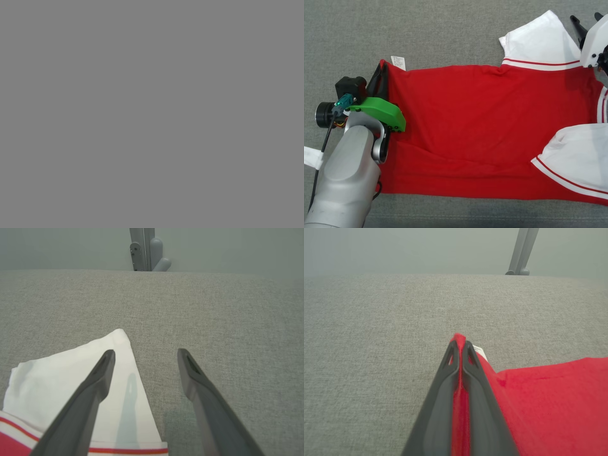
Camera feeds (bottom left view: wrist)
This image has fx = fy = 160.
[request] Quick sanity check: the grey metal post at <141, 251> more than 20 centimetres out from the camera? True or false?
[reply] True
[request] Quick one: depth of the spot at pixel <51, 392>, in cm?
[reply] 14.1 centimetres
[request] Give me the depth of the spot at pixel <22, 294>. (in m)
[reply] 0.211 metres
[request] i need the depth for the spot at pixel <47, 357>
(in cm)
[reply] 15.8 centimetres
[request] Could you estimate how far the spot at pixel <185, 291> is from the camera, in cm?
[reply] 21.4 centimetres
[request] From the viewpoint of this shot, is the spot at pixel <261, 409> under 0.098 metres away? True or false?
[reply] False
